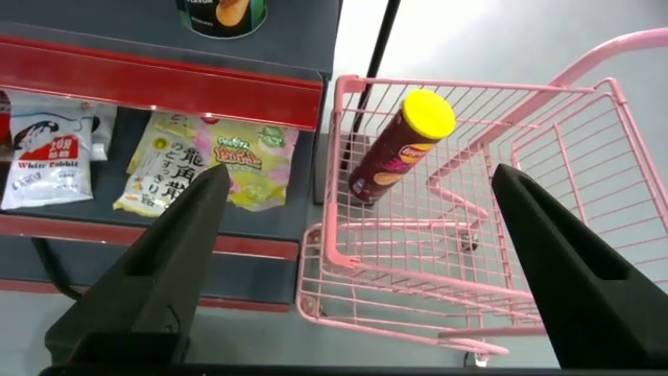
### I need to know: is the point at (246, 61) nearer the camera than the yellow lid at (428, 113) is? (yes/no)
Yes.

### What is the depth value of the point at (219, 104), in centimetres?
About 26.2 cm.

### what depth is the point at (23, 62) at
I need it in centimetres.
Close to 24.1 cm.

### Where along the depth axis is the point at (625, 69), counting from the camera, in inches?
Maybe 72.4 in.

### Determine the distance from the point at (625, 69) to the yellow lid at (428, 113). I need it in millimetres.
About 2114 mm apart.

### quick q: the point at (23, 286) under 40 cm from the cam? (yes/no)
No.

